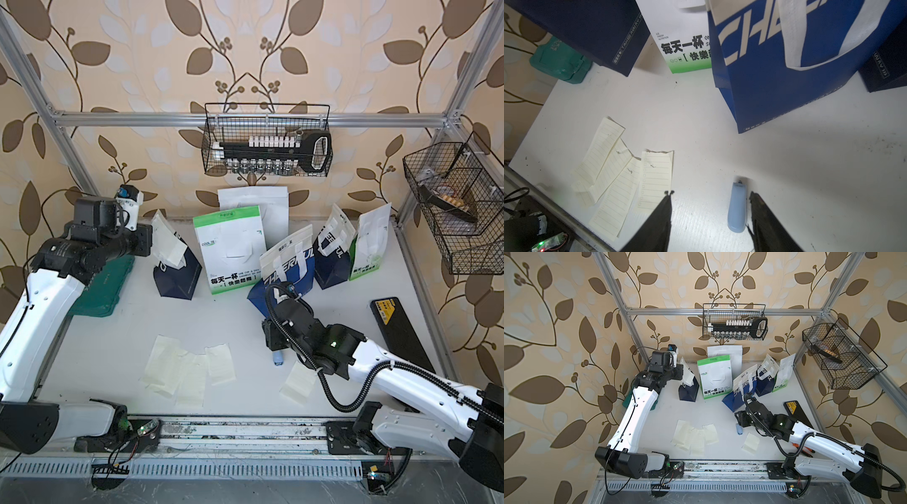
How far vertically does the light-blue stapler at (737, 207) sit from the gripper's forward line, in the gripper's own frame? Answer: down 105 millimeters
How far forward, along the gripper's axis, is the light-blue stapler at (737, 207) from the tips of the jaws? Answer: 70 millimeters
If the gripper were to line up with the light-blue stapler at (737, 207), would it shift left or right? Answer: right
